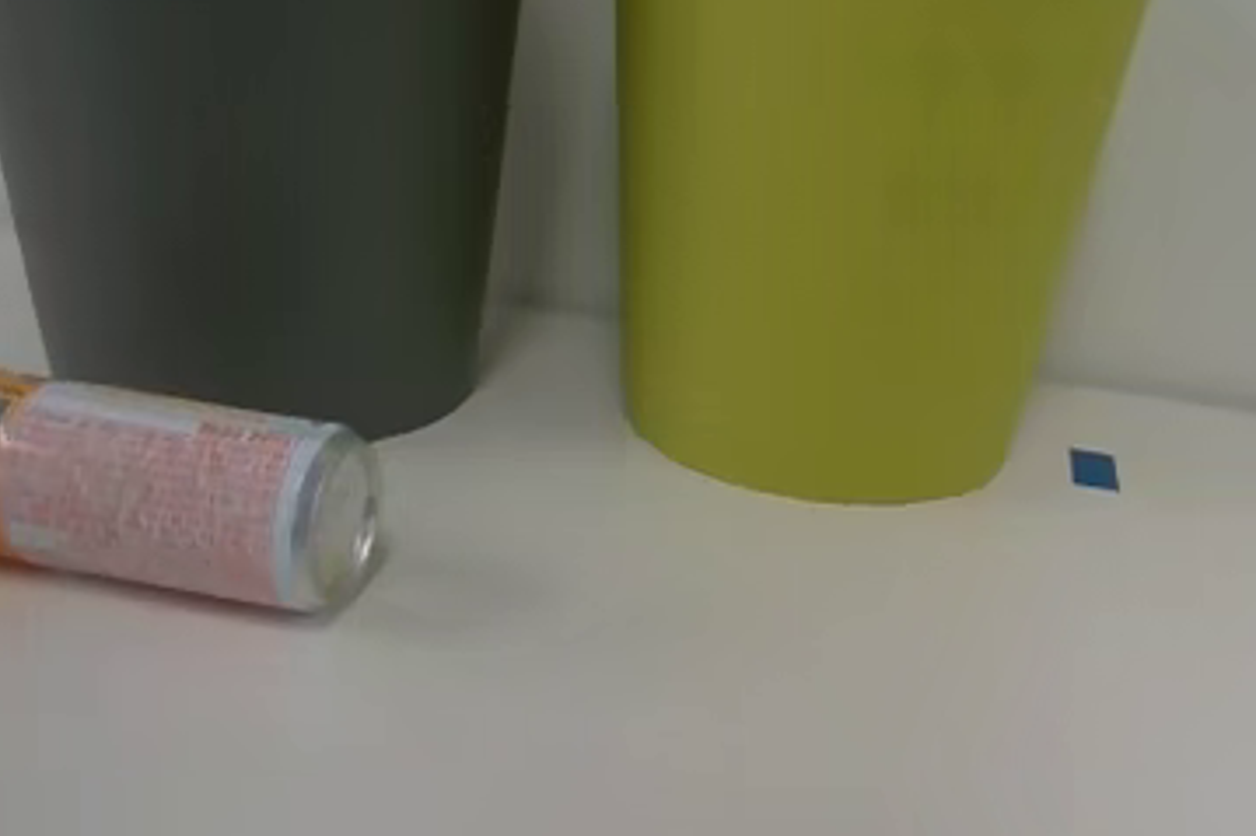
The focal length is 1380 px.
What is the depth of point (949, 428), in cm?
49.8
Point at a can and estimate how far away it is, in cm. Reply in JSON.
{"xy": [127, 487], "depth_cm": 35.9}
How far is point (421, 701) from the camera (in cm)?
35.7
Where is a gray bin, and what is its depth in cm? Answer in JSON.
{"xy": [243, 50], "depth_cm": 41.1}
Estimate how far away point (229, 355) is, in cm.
46.5
